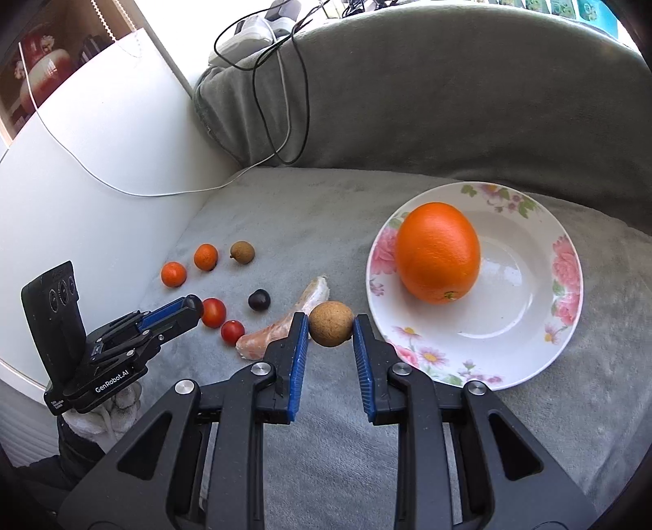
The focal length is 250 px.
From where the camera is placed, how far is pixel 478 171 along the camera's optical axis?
0.247 metres

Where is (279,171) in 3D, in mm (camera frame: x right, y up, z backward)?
(-79, 141, -392)

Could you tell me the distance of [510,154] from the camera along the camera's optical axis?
0.205 metres

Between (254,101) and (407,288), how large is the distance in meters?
0.334

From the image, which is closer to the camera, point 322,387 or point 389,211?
point 322,387

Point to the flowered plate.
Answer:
(567, 285)

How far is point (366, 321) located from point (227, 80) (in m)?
0.391

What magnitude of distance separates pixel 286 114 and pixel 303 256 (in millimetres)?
211

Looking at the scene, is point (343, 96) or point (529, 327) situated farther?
point (343, 96)

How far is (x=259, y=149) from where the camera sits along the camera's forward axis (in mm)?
410

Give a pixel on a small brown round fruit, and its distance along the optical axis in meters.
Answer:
(331, 326), 0.119 meters

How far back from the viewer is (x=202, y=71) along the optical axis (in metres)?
0.340

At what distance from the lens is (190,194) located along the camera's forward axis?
419 millimetres

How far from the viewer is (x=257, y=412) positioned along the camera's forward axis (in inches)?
2.48

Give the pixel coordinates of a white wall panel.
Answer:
(82, 196)

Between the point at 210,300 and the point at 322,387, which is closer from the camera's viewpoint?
the point at 322,387

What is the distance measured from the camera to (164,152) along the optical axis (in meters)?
0.351

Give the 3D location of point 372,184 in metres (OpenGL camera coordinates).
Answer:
(0.055, 0.089, -0.294)

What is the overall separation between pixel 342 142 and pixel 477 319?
0.275 metres

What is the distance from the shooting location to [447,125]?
22.4 centimetres
